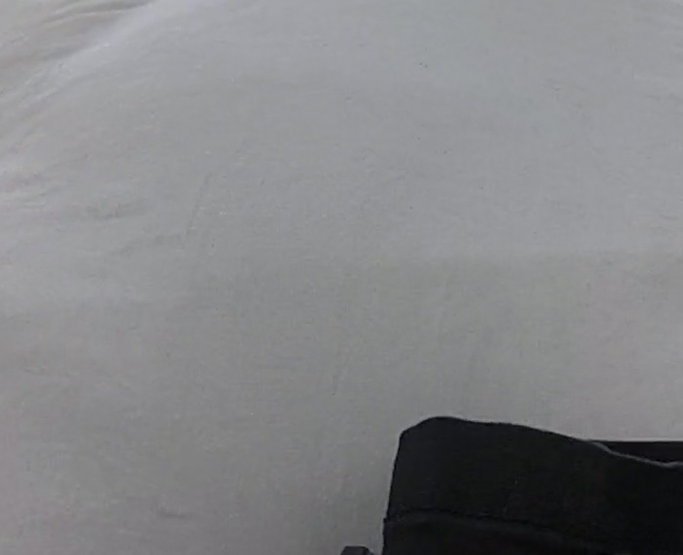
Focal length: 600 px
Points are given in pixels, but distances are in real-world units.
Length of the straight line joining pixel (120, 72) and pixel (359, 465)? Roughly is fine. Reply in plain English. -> The distance is about 16cm.
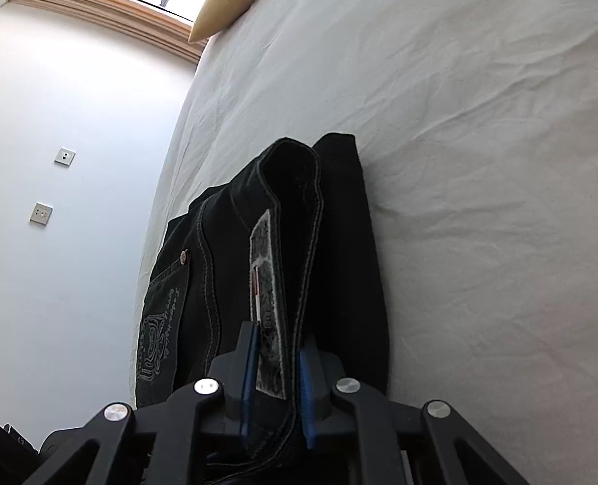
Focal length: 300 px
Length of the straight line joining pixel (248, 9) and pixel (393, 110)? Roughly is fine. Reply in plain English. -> The distance is about 80cm.
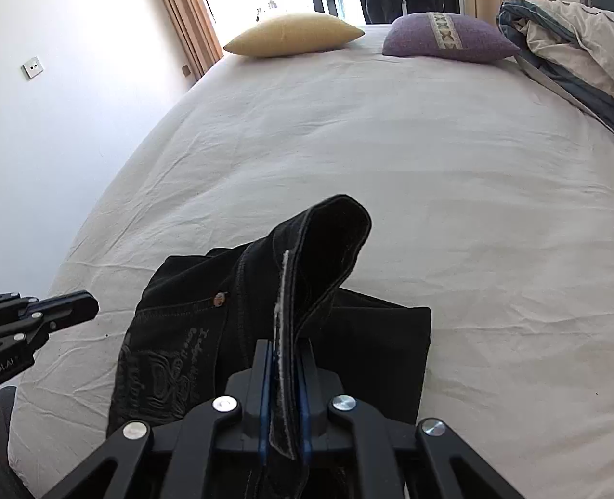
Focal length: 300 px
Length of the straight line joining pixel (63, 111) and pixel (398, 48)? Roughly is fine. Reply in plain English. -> The distance is about 141cm.
